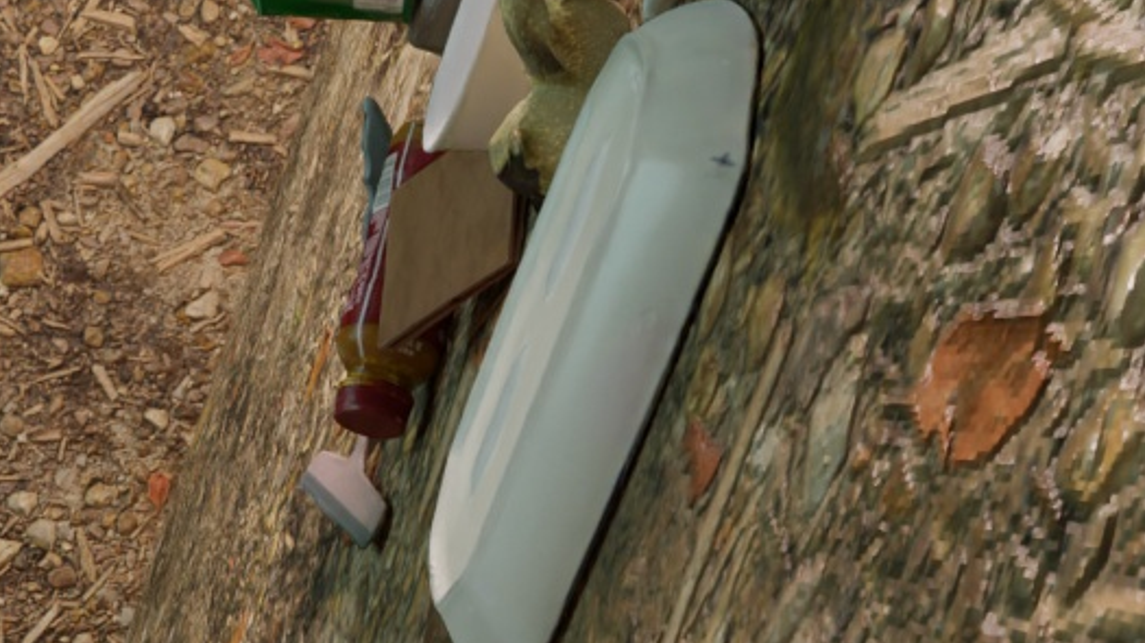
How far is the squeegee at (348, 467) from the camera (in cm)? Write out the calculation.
Opposite edges: (365, 98), (359, 545)
Physical size ≈ 26.7 cm
Apparent size = √((365 - 359)² + (545 - 98)²) = 447 px
Focal length ≈ 2000 px
Distance from the camera = focal length × physical size / apparent size = 2000 × 26.7 / 447 = 119.5 cm
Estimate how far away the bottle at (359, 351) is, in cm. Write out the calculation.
Opposite edges: (415, 123), (375, 441)
Physical size ≈ 17.7 cm
Apparent size = √((415 - 375)² + (441 - 123)²) = 321 px
Distance from the camera = focal length × physical size / apparent size = 2000 × 17.7 / 321 = 110.3 cm
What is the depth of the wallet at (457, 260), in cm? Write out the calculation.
Opposite edges: (443, 151), (442, 320)
Physical size ≈ 8.6 cm
Apparent size = √((443 - 442)² + (320 - 151)²) = 169 px
Distance from the camera = focal length × physical size / apparent size = 2000 × 8.6 / 169 = 101.8 cm
